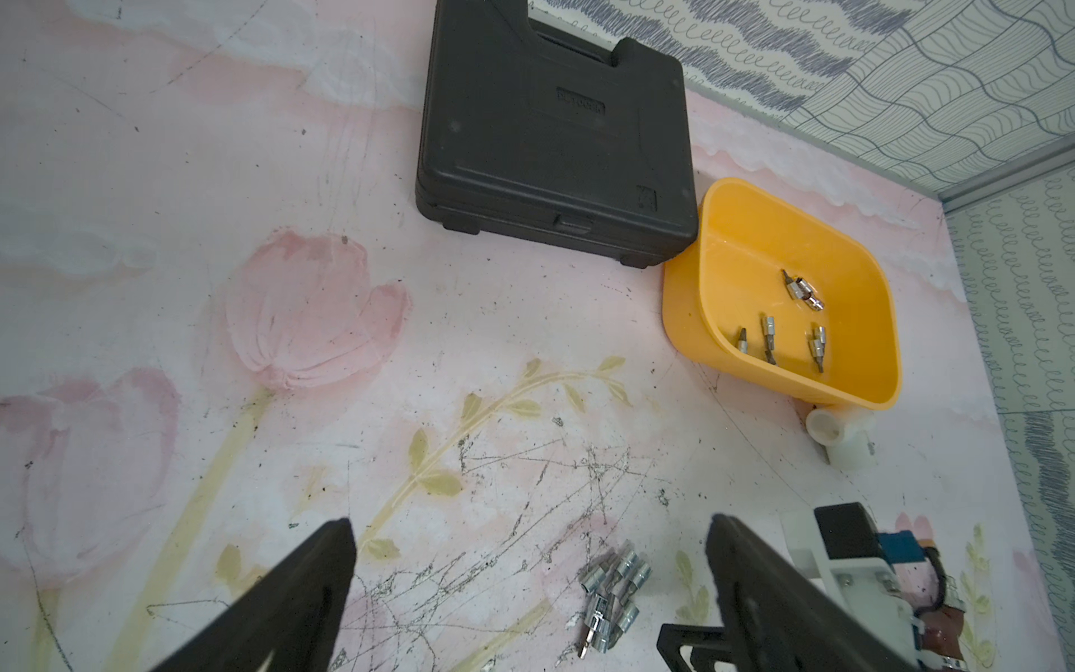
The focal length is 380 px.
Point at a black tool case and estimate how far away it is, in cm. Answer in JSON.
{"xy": [554, 152], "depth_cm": 27.9}
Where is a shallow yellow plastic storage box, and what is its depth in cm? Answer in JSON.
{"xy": [759, 236], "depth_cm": 39.7}
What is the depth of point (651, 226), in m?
0.299
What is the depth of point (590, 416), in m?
0.309
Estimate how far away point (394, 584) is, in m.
0.236
